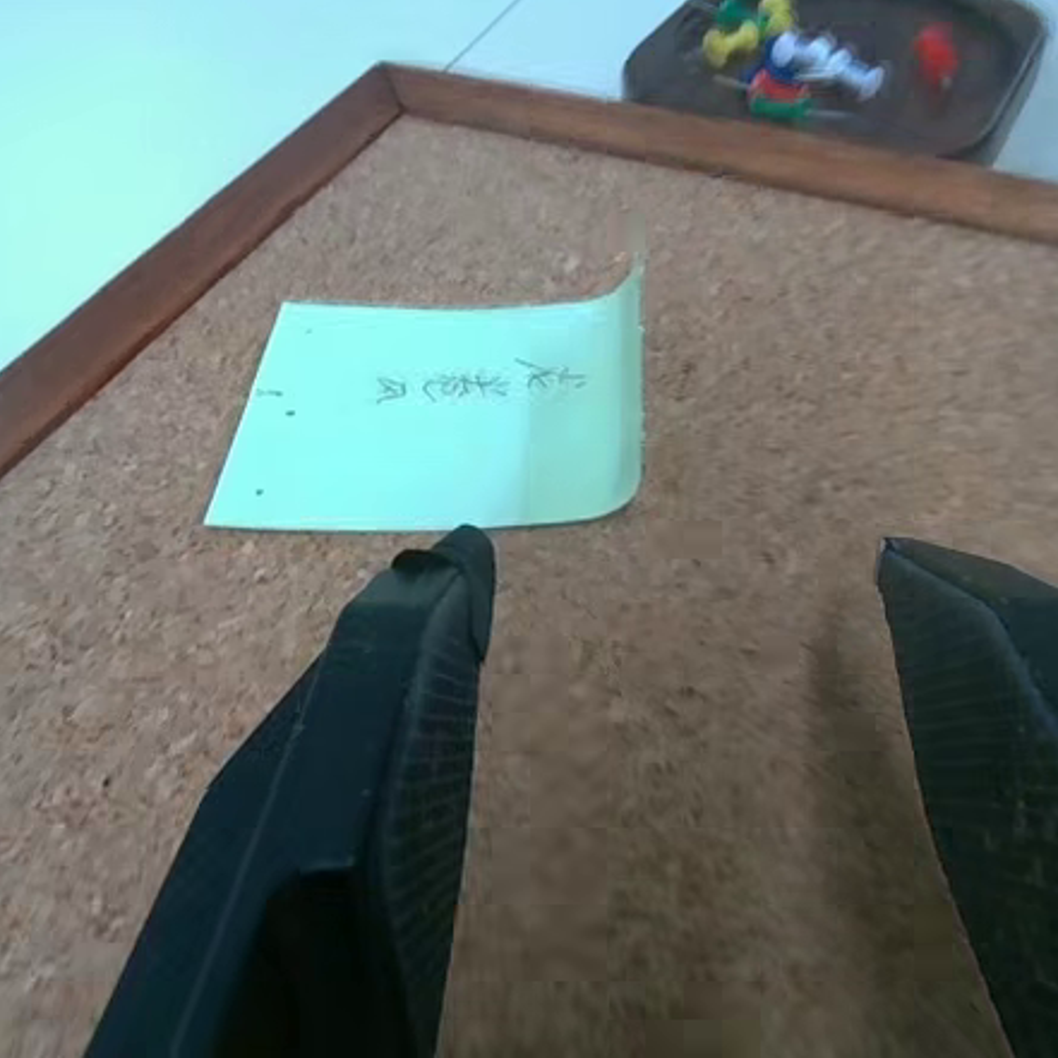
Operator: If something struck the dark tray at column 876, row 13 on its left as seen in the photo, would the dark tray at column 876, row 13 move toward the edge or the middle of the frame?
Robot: the edge
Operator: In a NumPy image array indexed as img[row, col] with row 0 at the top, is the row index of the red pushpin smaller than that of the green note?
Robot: yes
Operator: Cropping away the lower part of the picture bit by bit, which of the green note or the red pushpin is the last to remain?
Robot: the red pushpin
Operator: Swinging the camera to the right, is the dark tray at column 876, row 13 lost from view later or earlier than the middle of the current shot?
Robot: later
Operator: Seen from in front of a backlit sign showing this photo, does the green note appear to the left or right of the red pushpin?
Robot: left
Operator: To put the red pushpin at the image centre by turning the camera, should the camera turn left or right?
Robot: right
